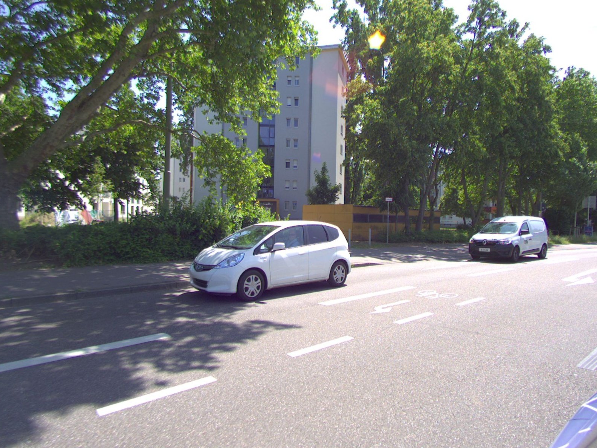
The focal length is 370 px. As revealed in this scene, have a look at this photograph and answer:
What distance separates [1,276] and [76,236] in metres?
2.14

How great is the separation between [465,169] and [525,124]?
507 cm

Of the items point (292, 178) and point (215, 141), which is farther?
point (292, 178)

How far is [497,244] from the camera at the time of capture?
1462cm

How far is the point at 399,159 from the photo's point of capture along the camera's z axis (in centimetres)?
2110

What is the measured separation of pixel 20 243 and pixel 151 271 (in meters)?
4.10

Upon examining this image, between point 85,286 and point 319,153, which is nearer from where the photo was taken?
point 85,286

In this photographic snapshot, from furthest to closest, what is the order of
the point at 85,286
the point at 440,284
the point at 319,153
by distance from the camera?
1. the point at 319,153
2. the point at 440,284
3. the point at 85,286

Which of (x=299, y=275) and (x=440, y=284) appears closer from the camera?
(x=299, y=275)

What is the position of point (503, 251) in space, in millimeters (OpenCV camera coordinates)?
(7844, 1009, 14447)

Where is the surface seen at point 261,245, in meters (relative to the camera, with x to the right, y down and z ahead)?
(-0.73, 0.41, 7.43)

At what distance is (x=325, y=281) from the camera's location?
9341 mm

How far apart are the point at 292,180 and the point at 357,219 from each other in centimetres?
2601

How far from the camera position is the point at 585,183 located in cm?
3042

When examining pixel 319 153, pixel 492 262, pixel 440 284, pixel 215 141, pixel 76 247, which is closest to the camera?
pixel 440 284

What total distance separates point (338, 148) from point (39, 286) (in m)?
44.5

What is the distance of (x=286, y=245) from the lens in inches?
334

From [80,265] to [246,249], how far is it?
5736 mm

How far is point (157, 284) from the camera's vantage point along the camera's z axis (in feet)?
27.1

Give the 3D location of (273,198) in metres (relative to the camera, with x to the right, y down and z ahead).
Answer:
(-3.06, -3.11, 46.54)

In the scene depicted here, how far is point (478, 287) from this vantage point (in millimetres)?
8582

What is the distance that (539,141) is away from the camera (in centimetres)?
2759

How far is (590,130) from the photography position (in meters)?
36.4
